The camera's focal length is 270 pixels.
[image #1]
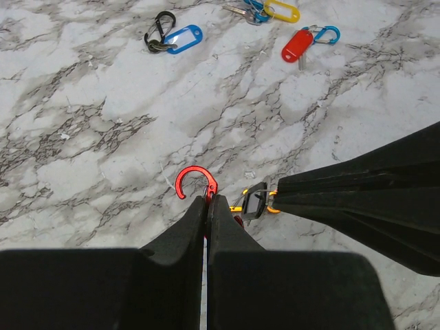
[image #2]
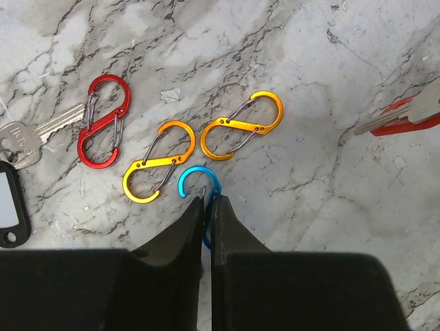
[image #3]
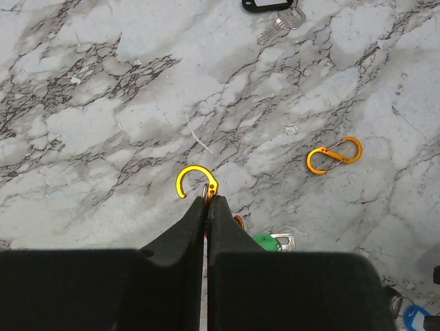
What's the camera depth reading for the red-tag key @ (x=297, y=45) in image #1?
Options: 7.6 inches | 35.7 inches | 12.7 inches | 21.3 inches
12.7 inches
